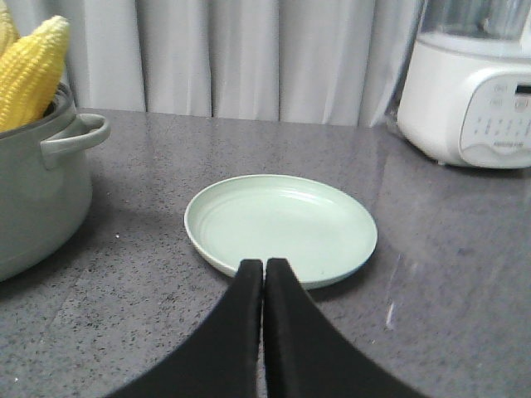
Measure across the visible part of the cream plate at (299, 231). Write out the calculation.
Physical span ≈ 18.9 cm
Opposite edges: (185, 213), (375, 244)
Apparent span = √((375 − 185)² + (244 − 213)²) = 193 px
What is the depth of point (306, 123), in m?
0.776
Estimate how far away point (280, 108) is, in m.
0.779
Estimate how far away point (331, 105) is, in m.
0.767
